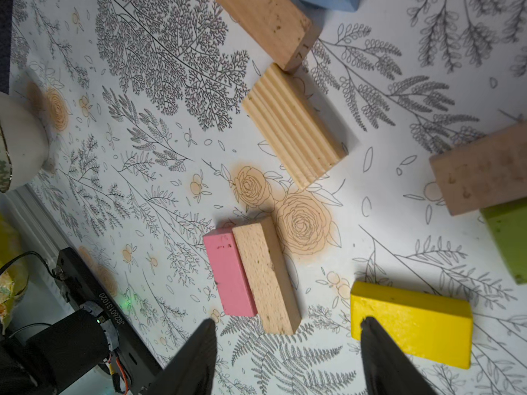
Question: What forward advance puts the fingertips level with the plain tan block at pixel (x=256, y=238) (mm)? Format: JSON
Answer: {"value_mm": 71}

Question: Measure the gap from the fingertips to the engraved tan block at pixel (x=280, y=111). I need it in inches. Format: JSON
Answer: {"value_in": 3.9}

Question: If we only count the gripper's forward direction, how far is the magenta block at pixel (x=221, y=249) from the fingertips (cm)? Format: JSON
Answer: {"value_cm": 8.0}

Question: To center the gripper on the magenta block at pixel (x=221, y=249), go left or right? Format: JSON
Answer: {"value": "left"}

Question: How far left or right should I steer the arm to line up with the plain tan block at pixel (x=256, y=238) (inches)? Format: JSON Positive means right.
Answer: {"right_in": -0.8}

